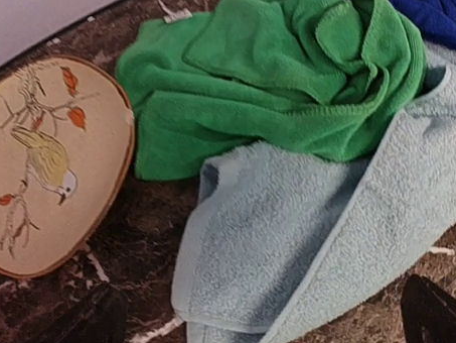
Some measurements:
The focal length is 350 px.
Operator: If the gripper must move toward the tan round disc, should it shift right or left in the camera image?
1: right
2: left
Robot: 2
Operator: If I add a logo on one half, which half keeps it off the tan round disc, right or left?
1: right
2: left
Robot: 1
